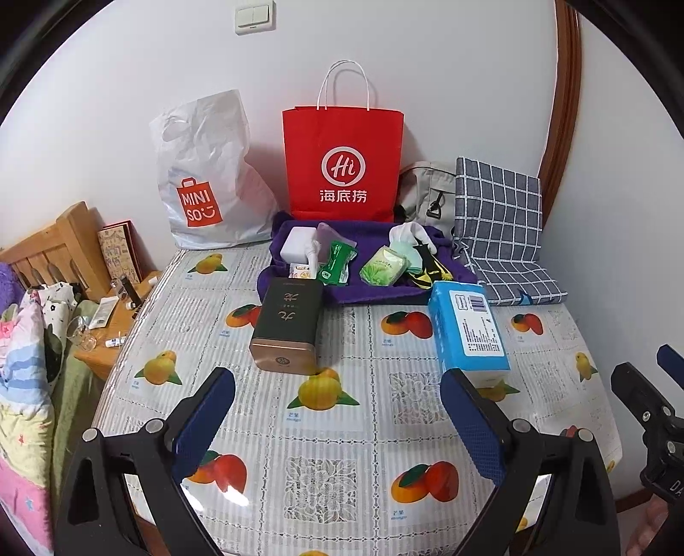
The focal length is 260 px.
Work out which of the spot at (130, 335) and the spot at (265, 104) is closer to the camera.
the spot at (130, 335)

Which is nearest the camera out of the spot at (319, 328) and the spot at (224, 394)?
the spot at (224, 394)

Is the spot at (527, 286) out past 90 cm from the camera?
no

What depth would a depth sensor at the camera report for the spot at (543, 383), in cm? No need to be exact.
31 cm

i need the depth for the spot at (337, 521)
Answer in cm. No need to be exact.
20 cm

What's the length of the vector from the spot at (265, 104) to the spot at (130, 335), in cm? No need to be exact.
55 cm

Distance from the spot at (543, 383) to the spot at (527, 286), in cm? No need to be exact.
21 cm

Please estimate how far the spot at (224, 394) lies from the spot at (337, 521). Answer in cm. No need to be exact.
23 cm

